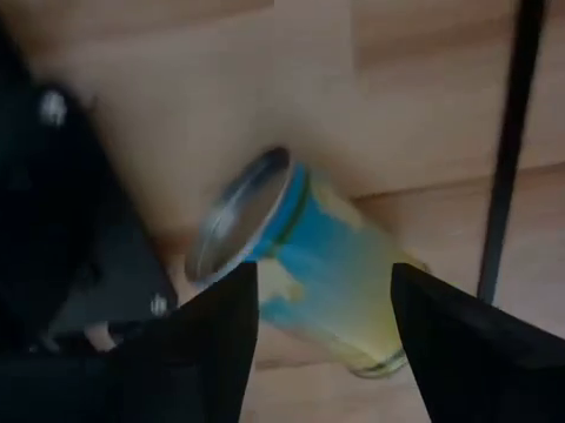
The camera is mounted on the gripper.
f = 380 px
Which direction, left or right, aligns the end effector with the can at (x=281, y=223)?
left

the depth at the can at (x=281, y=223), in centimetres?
14.9

